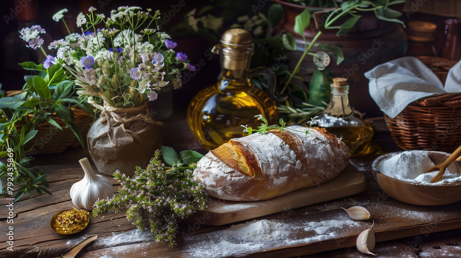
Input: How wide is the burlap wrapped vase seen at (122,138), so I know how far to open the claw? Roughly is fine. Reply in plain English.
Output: The physical width of the burlap wrapped vase seen at (122,138) comes out to 12 centimetres.
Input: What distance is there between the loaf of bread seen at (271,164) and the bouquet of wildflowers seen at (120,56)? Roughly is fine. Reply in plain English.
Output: The straight-line distance between the loaf of bread seen at (271,164) and the bouquet of wildflowers seen at (120,56) is 29 centimetres.
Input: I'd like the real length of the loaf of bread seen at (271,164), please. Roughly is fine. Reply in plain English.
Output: Tip to tip, the loaf of bread seen at (271,164) measures about 23 centimetres.
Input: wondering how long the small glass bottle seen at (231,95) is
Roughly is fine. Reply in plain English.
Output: Measured along its longest side, the small glass bottle seen at (231,95) is about 21 centimetres.
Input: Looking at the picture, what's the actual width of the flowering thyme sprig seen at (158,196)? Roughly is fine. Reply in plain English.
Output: Edge to edge, the flowering thyme sprig seen at (158,196) spans 16 centimetres.
